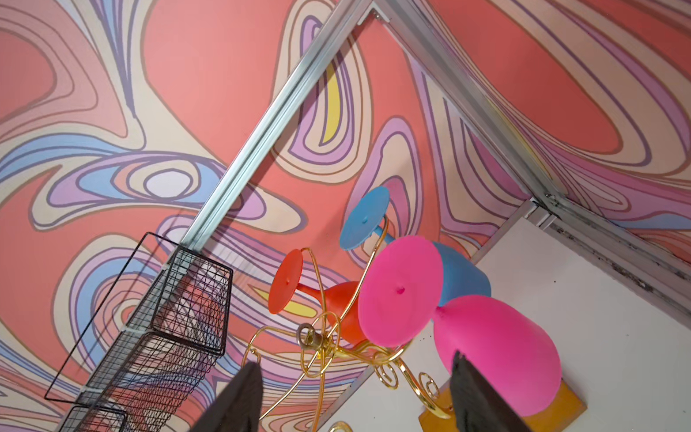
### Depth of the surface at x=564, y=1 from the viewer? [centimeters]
Looks like 17.7 cm.

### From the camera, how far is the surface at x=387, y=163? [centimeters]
Close to 49.5 cm.

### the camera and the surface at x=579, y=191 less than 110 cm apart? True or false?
true

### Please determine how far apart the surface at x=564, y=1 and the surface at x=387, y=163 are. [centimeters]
roughly 32.8 cm

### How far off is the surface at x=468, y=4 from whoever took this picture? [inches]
10.3 in, roughly.

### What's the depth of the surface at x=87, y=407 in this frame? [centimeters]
I'd estimate 54.4 cm.

